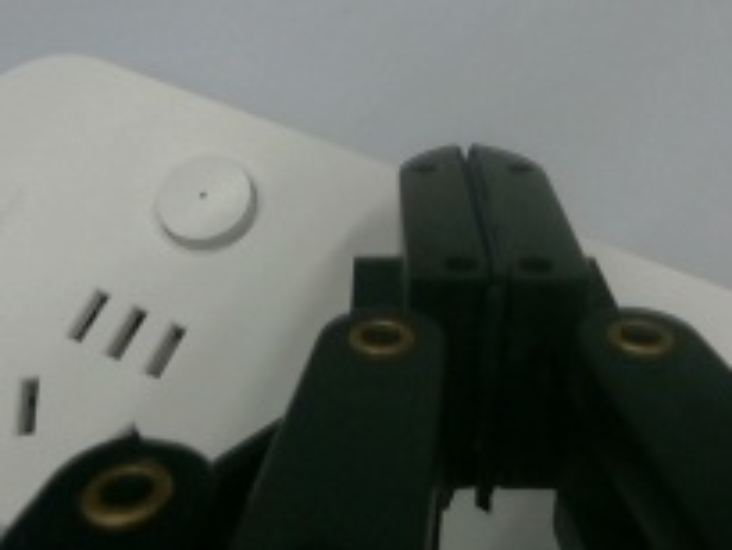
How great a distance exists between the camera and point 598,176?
0.148m

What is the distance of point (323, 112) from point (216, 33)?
0.109ft

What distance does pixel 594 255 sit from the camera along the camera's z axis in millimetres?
101

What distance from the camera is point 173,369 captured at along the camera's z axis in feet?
0.361

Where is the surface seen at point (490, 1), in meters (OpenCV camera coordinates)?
(0.028, -0.060, 0.168)

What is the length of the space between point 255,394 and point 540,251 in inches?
1.78

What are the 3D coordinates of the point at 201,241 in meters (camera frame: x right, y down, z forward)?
(-0.024, -0.005, 0.116)

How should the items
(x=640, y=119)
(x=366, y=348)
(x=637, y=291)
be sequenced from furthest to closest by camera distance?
(x=640, y=119) > (x=637, y=291) > (x=366, y=348)

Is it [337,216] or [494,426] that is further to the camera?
[337,216]

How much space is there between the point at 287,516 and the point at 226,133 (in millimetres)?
82

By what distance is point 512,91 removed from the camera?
15.8cm

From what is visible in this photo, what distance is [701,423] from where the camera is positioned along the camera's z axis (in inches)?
2.47

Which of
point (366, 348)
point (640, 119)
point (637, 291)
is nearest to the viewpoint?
point (366, 348)

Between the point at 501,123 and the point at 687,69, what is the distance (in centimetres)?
4.1

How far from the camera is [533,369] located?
0.082 metres

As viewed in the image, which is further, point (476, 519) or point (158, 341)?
point (158, 341)

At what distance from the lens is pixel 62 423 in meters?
0.108

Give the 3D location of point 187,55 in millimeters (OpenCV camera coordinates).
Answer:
(-39, -48, 171)

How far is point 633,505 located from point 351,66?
0.404 ft

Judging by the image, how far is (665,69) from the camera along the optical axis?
0.157 m

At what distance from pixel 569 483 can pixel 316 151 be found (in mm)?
66

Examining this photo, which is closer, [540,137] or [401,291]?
[401,291]

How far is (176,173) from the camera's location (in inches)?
4.76
